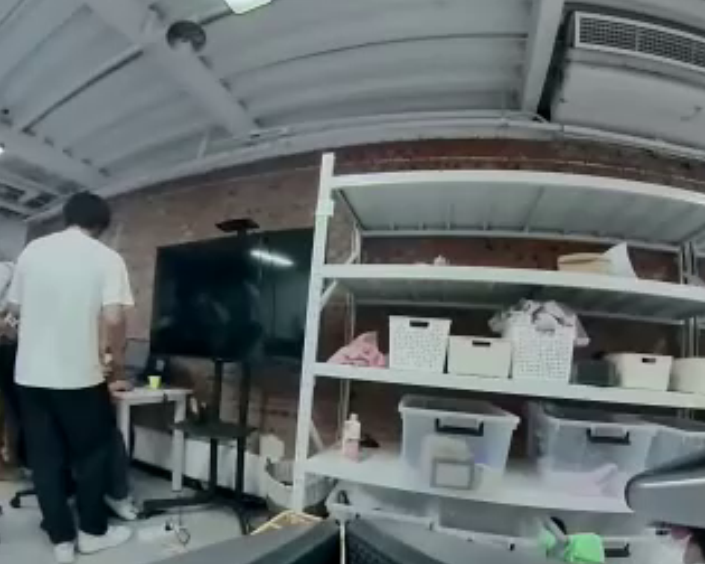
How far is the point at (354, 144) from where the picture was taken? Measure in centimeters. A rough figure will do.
The distance from the camera to the point at (354, 144) is 239 centimeters.
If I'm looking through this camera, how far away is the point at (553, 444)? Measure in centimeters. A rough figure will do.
The z-distance from the camera to the point at (553, 444) is 108 centimeters.
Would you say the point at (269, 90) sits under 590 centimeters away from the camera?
yes
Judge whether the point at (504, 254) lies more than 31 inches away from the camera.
yes
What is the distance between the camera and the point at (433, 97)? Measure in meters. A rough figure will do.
From where the picture was taken, the point at (433, 97) is about 2.35 meters away.
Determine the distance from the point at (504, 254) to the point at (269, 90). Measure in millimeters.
The point at (269, 90) lies at a distance from the point at (504, 254) of about 1986 millimeters.
